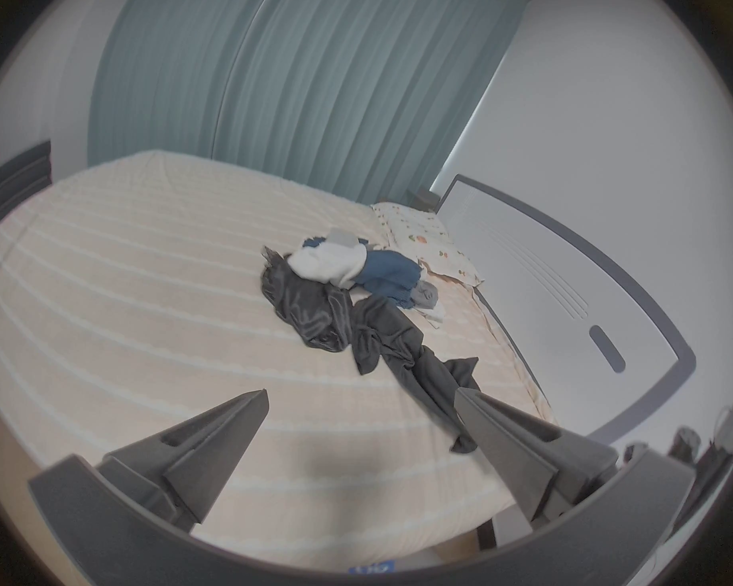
What's the depth to point (374, 138) (cm)? Reply in plain English. Looks like 127.0 centimeters.
How far is point (368, 469) from me, looking through this camera (cm)? Reply in plain English. Around 23.6 centimeters.
How far is point (381, 427) from where the picture was taken (cm)? Reply in plain English. About 29.5 centimeters from the camera.
Depth reading at point (539, 238) (cm)? Reply in plain English. Around 63.1 centimeters.
Give the depth of point (535, 351) relative to the camera. Measure in cm. Reply in plain English. Its depth is about 55.9 centimeters.
Taking depth into account, what's the distance between point (381, 427) and point (287, 442) (cm)? Reply in plain English. Looks like 14.7 centimeters.
Which one is deeper in the image, point (287, 442) or point (272, 143)? Reply in plain English. That would be point (272, 143).
Distance of point (539, 238) relative to point (535, 351) (cm)? Reply in plain English. About 41.5 centimeters apart.
